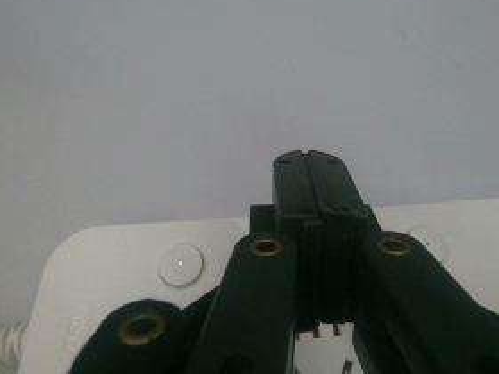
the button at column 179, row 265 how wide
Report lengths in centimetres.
1.4 cm.
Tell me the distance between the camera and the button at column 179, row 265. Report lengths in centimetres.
12.6 cm.
